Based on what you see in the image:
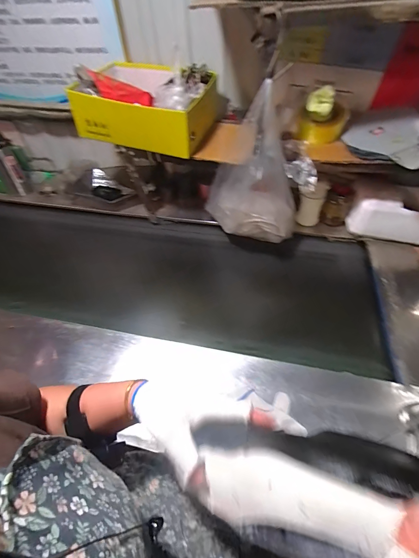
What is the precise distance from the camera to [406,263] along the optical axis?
908mm

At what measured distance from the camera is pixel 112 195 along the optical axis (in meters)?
1.077

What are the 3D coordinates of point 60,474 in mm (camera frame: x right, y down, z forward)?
(-134, 175, 263)

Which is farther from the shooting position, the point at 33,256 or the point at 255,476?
the point at 33,256

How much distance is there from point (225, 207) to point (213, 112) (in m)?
0.296

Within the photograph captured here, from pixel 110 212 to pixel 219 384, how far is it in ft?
2.425

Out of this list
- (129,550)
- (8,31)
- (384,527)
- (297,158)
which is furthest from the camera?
(8,31)

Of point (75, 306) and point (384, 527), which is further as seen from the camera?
point (75, 306)

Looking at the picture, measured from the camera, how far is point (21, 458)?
0.784ft

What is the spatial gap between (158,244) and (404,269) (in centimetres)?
77.9

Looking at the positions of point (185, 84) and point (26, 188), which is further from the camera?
point (26, 188)

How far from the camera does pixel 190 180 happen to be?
1.041 meters

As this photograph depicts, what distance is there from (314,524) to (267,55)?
0.779m

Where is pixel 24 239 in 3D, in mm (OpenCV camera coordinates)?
(-671, -141, 1061)

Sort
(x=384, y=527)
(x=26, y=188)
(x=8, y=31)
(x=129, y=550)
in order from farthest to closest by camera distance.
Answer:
1. (x=26, y=188)
2. (x=8, y=31)
3. (x=129, y=550)
4. (x=384, y=527)

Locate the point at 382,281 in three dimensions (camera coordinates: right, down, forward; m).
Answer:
(0.485, 0.007, 0.823)

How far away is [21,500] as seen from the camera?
0.722ft

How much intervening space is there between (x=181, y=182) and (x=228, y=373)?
2.322 feet

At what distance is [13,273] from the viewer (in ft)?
3.563

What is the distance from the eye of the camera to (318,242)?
0.964 meters

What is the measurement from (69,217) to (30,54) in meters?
0.487

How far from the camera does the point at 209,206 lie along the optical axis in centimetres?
93.8

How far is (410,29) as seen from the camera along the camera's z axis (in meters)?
0.692
